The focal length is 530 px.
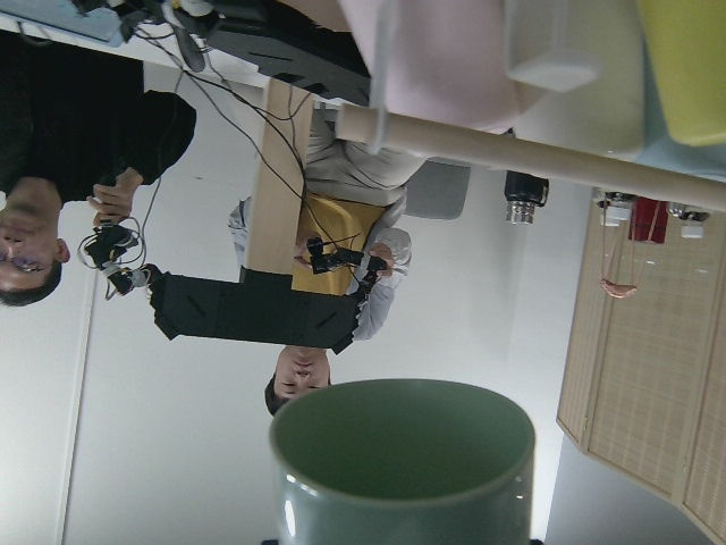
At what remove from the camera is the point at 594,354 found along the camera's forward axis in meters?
2.138

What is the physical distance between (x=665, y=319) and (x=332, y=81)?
64.87 inches

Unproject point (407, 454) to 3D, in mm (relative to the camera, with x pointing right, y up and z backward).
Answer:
(15, -61, -180)

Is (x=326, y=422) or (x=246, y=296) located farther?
(x=246, y=296)

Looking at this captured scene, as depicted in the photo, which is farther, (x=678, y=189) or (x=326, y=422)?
(x=678, y=189)

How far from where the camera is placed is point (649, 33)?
8.19 inches

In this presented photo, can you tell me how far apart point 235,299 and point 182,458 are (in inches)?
66.18

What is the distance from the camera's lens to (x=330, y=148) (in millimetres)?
1615

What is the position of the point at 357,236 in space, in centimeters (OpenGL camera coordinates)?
(-1.8, 12.1, -164.3)

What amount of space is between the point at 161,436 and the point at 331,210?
1.488 meters

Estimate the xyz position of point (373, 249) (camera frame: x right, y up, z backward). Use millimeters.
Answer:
(30, 78, -1559)

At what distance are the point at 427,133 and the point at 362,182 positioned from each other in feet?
4.740

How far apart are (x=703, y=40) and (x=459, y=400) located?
146 mm

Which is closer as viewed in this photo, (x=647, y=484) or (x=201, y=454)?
(x=647, y=484)

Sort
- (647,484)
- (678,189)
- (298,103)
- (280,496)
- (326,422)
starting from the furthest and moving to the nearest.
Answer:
(647,484) → (298,103) → (678,189) → (326,422) → (280,496)

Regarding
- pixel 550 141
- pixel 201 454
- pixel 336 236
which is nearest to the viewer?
pixel 550 141

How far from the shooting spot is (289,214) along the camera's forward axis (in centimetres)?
112.9

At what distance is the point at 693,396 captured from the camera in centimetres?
164.4

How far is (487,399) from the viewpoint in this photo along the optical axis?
0.168 m

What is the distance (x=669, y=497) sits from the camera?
1.656 m

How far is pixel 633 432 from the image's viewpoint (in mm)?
1863

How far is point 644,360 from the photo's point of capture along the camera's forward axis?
1869 mm

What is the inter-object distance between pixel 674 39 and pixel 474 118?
85 mm
